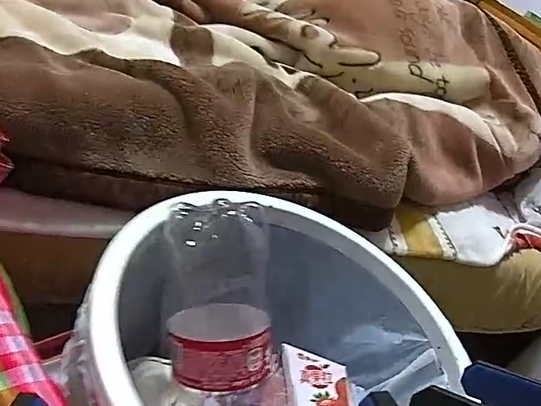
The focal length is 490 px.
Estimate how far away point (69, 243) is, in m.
0.483
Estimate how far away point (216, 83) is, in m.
0.561
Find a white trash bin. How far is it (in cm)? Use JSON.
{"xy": [343, 300], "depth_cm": 35.3}
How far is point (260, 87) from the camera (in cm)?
59.3
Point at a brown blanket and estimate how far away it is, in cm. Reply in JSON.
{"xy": [143, 66], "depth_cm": 53.3}
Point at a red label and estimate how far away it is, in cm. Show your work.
Position in the image: (228, 365)
Endpoints: (173, 364), (266, 359)
Size in pixels = √((266 − 173)² + (364 − 359)²) = 93 px
Physical size ≈ 5.1 cm
Depth = focal length × physical size ÷ size in pixels = 490 × 5.1 ÷ 93 = 26.9 cm
